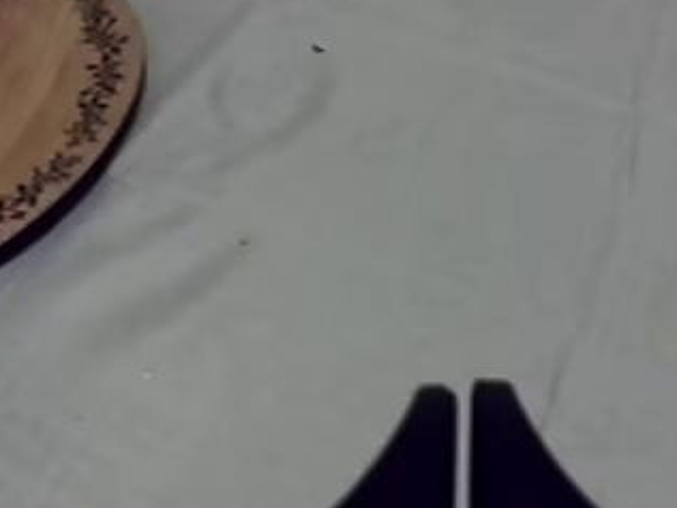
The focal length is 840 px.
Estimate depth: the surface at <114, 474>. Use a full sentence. The surface at <114, 474> sits 0.268 m from the camera.
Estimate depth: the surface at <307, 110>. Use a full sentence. The surface at <307, 110> sits 0.398 m from the camera.
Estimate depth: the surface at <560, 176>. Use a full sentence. The surface at <560, 176> sits 0.380 m from the camera.
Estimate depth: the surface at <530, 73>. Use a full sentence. The surface at <530, 73> sits 0.431 m from the camera.
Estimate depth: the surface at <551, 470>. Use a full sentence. The surface at <551, 470> sits 0.087 m from the camera.
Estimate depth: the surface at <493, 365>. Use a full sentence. The surface at <493, 365> sits 0.309 m from the camera.
